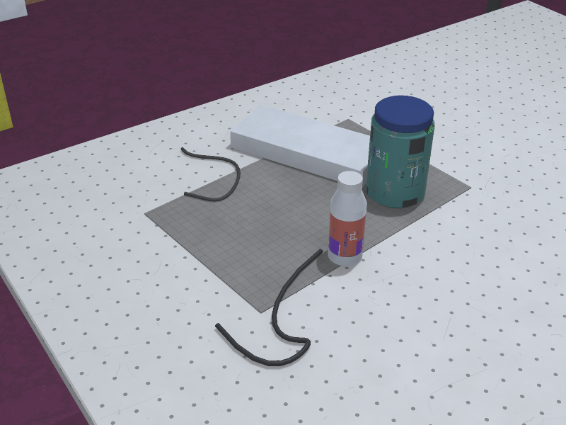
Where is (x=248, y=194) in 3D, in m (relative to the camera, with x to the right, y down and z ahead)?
(-0.050, -0.026, 1.128)

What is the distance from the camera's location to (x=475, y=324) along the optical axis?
92.4cm

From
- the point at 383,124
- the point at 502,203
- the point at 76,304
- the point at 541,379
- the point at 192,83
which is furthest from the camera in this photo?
the point at 192,83

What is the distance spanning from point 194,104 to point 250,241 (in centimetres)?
218.0

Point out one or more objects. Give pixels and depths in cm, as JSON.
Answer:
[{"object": "bottle", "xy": [347, 220], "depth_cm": 95.9}]

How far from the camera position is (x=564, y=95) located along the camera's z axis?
136.6 cm

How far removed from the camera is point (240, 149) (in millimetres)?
1218

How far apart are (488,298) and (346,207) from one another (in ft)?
0.68

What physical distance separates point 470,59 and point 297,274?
2.292 feet

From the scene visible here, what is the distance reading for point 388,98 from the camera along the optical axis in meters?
1.07

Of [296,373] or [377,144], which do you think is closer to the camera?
[296,373]

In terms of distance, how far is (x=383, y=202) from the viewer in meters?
1.09

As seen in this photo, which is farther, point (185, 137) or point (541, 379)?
point (185, 137)

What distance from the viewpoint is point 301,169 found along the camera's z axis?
117.8cm

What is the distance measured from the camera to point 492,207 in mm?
1108

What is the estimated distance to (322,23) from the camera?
377.3cm

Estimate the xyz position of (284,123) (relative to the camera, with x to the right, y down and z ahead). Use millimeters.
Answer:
(3, -139, 1225)

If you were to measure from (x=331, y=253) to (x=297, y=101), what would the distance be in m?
0.42
